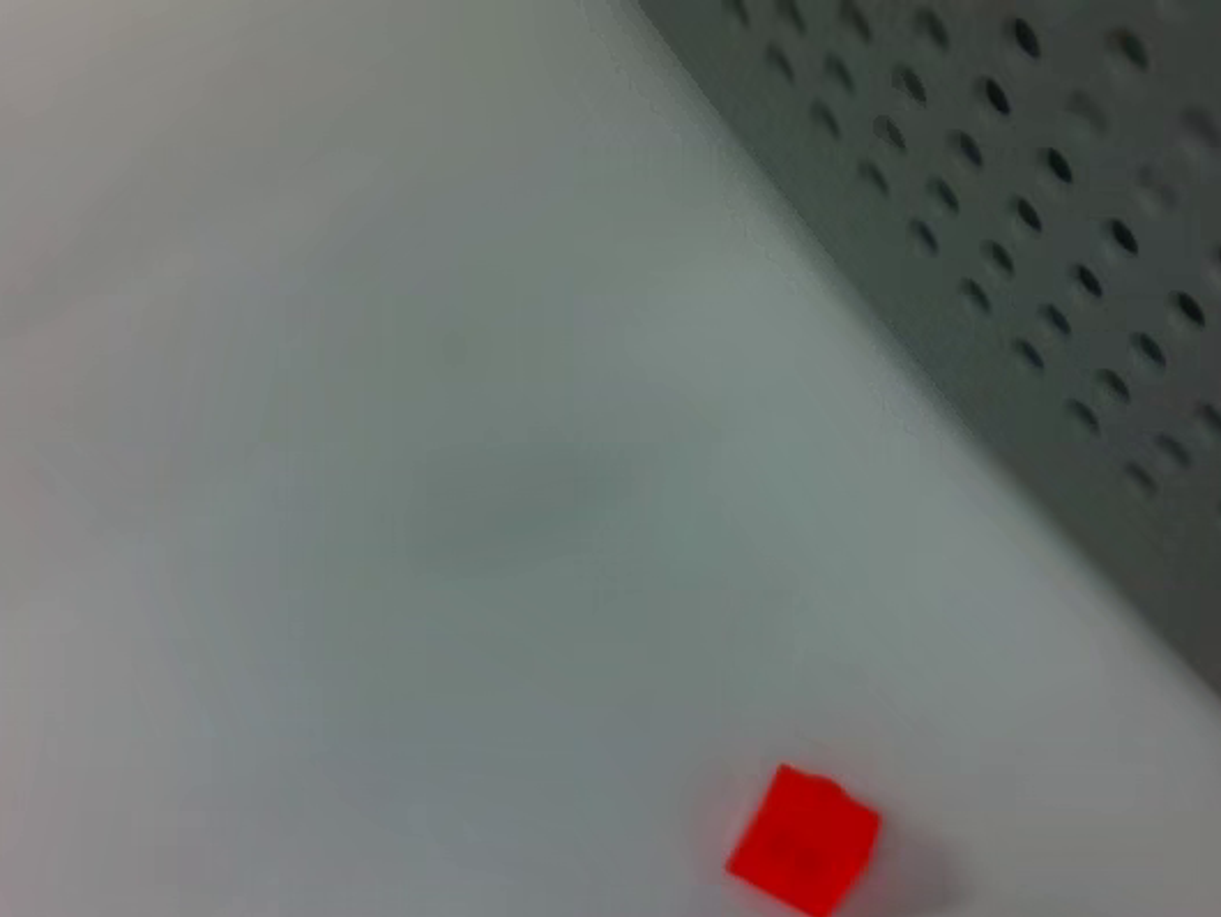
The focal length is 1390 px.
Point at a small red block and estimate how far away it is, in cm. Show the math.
Pixel: (807, 842)
Endpoints: (778, 897), (839, 786)
Span in pixels = √((839 − 778)² + (897 − 786)²) = 127 px
Actual span ≈ 1.8 cm
Depth = focal length × actual span ÷ span in pixels = 1390 × 1.8 ÷ 127 = 19.7 cm
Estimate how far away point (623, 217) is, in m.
0.23
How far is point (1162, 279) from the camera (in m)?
0.15
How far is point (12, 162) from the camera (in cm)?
23.3
